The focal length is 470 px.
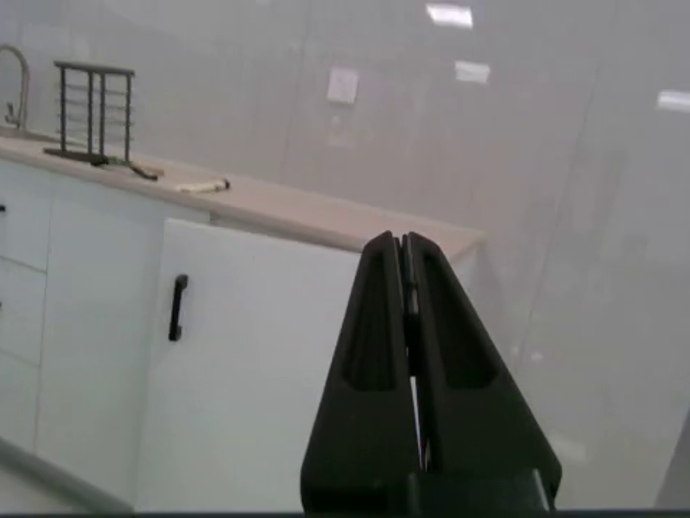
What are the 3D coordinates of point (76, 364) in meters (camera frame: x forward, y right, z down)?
(1.033, -0.568, 0.225)

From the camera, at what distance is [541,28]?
3.614 ft

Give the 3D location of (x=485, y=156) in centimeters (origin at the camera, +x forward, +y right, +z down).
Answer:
(118.7, 35.7, -26.0)

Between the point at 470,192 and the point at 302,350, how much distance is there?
0.67m

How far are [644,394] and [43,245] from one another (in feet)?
4.62

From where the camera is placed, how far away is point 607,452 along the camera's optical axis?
114.3 centimetres

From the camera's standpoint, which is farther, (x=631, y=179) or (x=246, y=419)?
(x=631, y=179)

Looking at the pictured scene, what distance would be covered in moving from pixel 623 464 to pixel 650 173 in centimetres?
70.9

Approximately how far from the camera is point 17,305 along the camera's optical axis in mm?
1106

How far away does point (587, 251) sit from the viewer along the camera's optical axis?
43.93 inches

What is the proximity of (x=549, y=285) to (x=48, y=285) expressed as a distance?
115.4 centimetres

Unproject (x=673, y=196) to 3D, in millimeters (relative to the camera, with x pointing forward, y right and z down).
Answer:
(1035, 746, -142)

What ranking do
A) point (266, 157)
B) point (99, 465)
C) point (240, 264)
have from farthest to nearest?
point (266, 157) > point (99, 465) > point (240, 264)

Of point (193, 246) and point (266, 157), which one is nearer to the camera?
point (193, 246)

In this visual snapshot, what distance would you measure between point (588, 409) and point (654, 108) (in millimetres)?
731

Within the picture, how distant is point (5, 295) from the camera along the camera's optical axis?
112.6 cm

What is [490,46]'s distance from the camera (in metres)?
1.15

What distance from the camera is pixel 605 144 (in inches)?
42.41

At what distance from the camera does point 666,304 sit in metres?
1.06

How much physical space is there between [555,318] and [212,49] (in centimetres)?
126.4

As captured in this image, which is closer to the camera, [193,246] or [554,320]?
[193,246]

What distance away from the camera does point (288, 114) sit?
1394 mm

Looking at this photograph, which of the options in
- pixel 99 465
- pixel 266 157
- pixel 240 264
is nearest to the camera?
pixel 240 264
